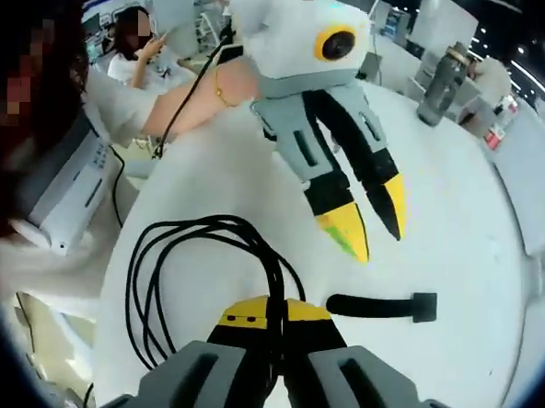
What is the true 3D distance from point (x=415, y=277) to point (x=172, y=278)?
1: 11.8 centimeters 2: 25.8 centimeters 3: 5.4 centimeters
2
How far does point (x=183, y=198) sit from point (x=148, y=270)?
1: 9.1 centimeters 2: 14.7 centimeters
1
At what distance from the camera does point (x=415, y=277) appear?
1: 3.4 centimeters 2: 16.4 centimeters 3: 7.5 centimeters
2
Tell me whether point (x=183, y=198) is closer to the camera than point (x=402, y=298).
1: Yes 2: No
2
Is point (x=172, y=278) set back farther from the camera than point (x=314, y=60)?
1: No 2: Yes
2
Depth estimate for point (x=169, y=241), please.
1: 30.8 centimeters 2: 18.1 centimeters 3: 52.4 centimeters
2
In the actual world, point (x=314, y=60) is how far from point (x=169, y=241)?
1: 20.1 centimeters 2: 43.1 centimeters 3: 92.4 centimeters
1
